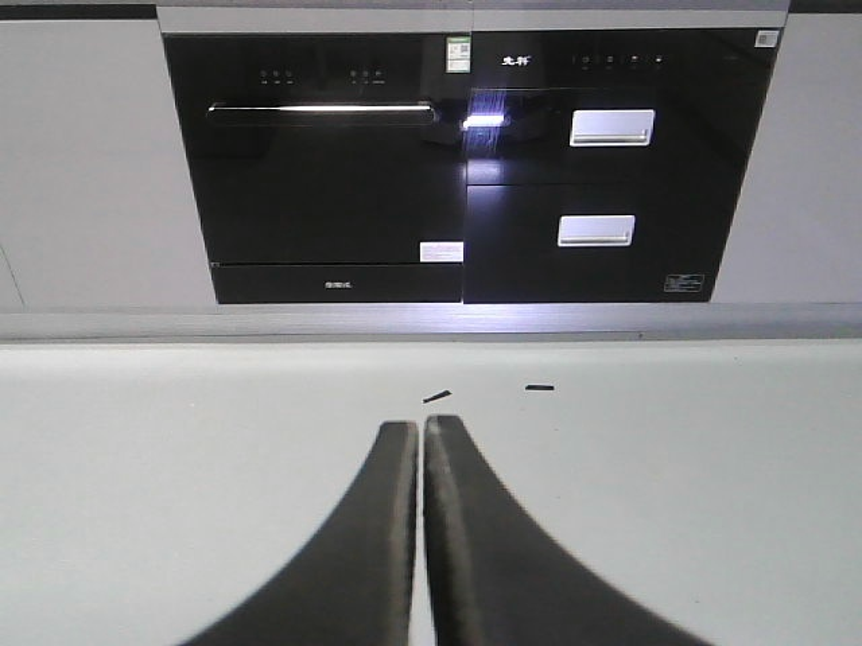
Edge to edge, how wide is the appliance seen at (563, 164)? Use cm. about 59.5 cm
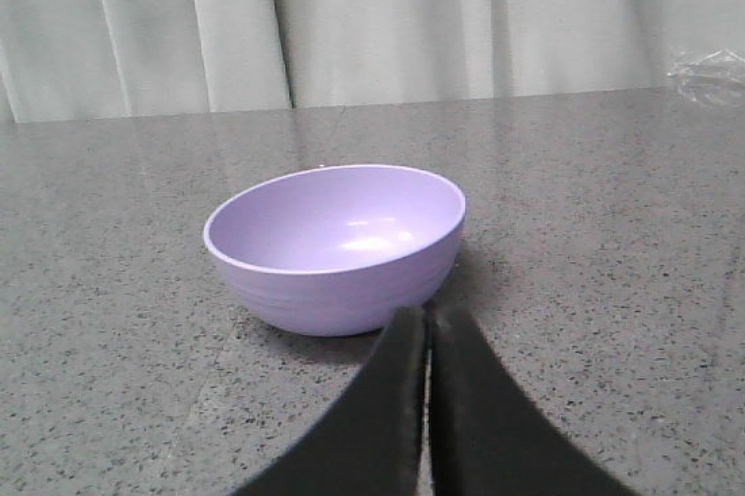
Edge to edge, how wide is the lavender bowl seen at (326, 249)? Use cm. about 11.1 cm
